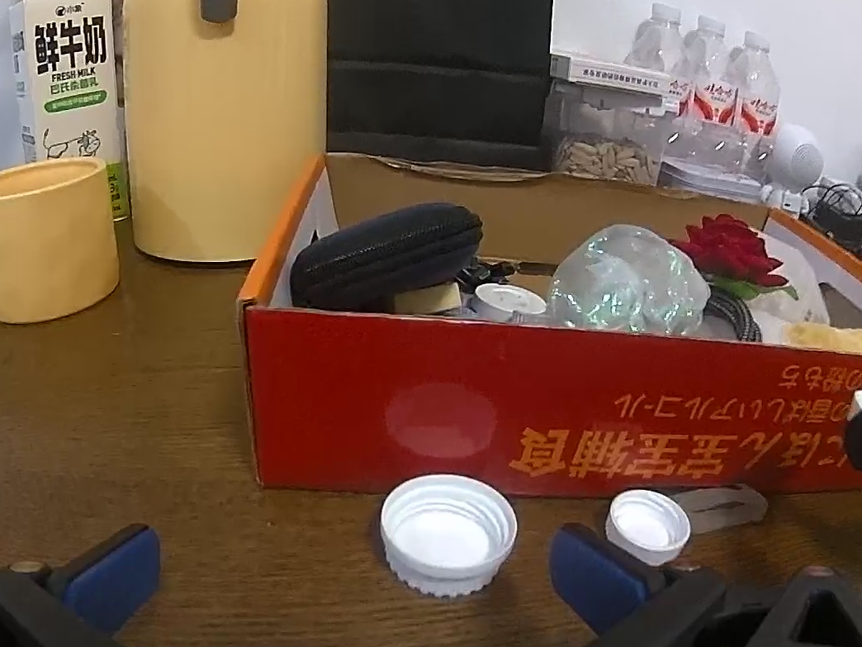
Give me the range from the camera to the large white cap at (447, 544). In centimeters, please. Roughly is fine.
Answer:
17cm
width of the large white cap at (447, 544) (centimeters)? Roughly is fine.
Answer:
4cm
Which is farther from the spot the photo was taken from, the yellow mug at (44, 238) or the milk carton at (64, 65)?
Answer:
the milk carton
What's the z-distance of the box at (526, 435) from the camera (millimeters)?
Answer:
194mm
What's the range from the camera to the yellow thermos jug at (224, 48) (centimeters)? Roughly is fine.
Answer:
32cm
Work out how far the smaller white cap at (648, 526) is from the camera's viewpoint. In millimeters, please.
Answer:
187mm
